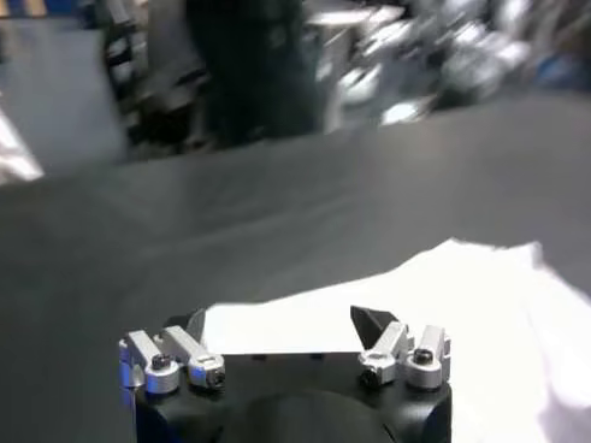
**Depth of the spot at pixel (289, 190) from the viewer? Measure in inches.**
Somewhere near 17.3 inches.

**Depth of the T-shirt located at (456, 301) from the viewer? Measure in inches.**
Somewhere near 12.6 inches.

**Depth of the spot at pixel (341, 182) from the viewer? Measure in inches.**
Somewhere near 17.9 inches.

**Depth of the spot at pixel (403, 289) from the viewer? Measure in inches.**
Somewhere near 13.0 inches.

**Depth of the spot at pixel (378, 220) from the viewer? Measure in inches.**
Somewhere near 15.8 inches.

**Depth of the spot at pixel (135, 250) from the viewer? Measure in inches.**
Somewhere near 14.3 inches.

